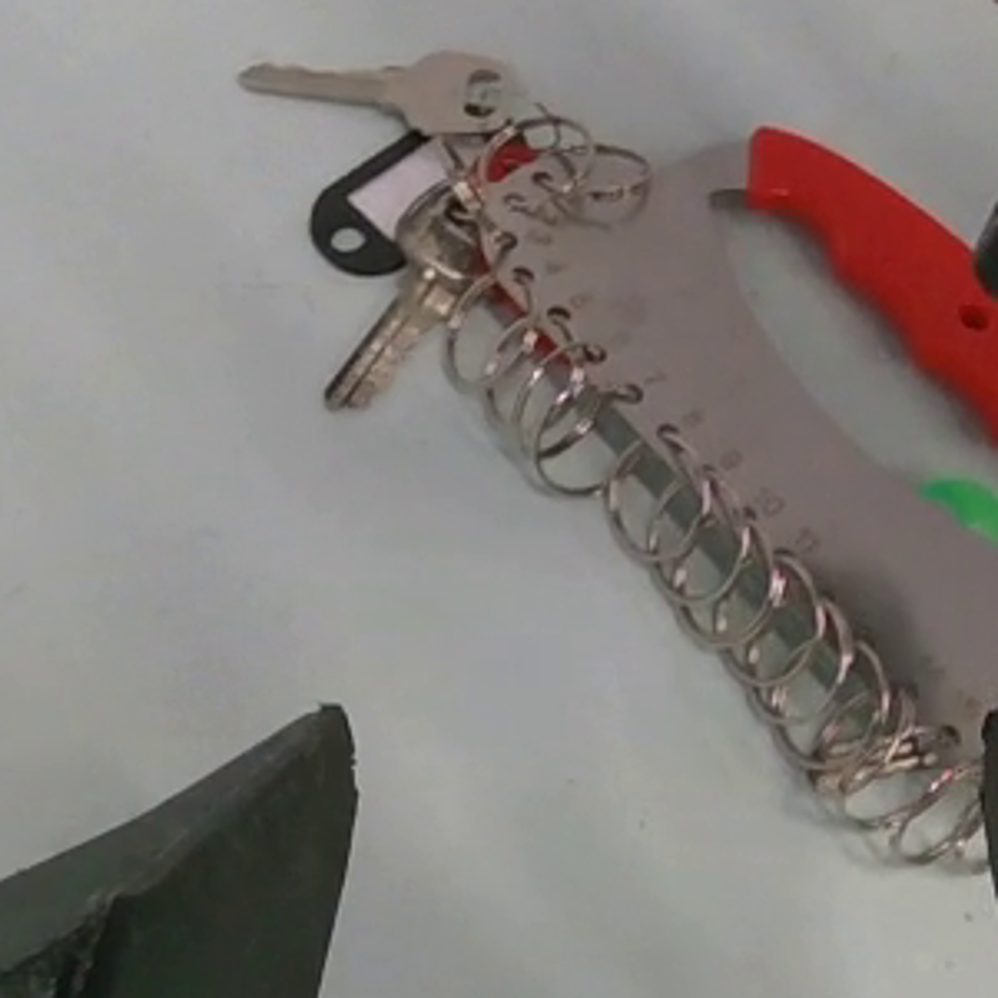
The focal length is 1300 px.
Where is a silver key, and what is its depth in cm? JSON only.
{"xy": [449, 97], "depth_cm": 26.1}
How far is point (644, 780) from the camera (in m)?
0.220
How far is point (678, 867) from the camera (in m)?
0.216
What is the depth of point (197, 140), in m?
0.250
